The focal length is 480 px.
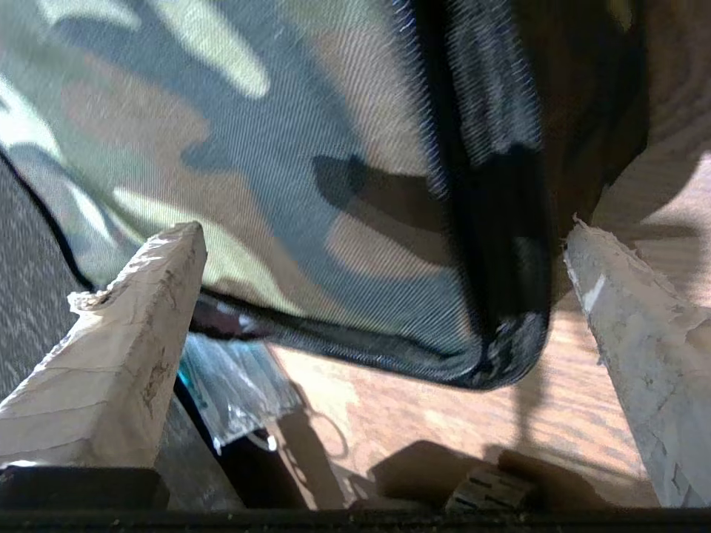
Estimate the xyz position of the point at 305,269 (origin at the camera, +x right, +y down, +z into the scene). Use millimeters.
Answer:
(-20, 1, 186)

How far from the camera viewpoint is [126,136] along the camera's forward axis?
7.75 inches

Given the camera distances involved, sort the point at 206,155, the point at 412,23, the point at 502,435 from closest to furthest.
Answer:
the point at 412,23 < the point at 206,155 < the point at 502,435

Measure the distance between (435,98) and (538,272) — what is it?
0.188ft

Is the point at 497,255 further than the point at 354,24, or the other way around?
the point at 497,255

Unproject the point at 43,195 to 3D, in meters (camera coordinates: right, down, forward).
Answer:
(-0.203, -0.046, 0.302)

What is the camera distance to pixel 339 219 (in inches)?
6.13

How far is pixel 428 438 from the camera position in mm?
523

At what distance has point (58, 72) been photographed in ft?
0.640

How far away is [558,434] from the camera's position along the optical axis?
394 mm

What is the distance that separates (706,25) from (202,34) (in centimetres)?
21.0

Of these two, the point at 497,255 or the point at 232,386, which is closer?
the point at 497,255

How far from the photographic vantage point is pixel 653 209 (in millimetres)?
257

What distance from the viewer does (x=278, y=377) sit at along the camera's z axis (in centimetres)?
66.5

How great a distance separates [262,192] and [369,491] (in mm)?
645

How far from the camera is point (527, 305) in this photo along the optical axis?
0.462 feet

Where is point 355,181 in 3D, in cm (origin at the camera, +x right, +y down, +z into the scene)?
(0.0, -2.5, 14.1)

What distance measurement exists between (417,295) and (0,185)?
53.8 cm

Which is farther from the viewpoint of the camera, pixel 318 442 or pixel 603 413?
pixel 318 442

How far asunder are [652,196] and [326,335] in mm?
190

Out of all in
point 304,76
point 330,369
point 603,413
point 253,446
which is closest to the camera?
point 304,76

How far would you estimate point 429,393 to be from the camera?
0.477 metres

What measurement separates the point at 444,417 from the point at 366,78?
426mm
